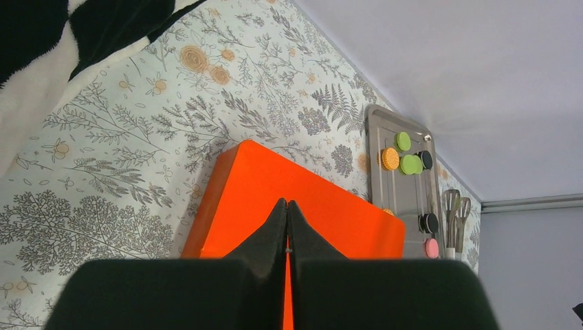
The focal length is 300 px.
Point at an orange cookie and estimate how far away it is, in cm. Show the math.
Location: (389, 156)
Edge pixels: (390, 148), (390, 170)
Size in the image = 170 - 148 = 22 px
True size ~ 4.8 cm
Distance = focal length * true size / size in the image = 300 * 4.8 / 22 = 65.5 cm
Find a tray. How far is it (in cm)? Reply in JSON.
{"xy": [405, 194], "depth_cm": 65.4}
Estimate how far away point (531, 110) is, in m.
0.60
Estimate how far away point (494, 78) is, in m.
0.57
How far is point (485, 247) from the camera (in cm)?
86.9
